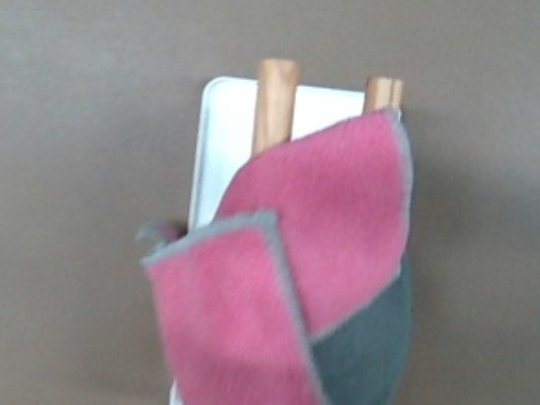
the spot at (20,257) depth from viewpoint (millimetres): 381
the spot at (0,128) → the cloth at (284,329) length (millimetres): 218
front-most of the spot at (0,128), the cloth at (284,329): cloth at (284,329)
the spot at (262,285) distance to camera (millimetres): 244
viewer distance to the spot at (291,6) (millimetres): 374
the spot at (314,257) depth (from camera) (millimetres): 253
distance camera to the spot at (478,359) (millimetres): 397
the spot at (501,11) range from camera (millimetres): 379
